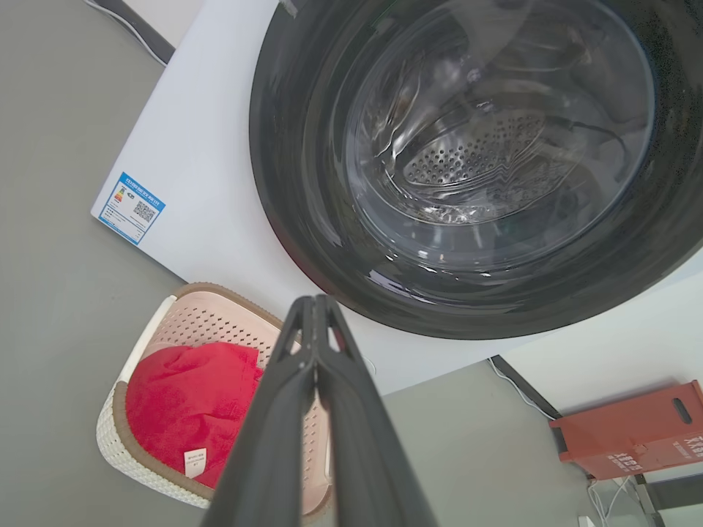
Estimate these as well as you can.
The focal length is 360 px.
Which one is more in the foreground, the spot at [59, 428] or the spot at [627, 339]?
spot at [59, 428]
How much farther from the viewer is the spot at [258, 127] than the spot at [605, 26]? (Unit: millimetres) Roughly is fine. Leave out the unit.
80
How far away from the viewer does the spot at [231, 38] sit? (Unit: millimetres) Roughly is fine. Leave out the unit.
389
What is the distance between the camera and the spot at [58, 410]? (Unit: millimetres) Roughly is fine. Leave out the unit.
410
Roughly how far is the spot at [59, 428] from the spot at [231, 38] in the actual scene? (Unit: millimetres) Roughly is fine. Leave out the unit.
508
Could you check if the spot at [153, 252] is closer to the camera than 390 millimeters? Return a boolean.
false
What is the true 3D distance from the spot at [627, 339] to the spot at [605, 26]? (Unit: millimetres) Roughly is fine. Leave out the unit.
1453
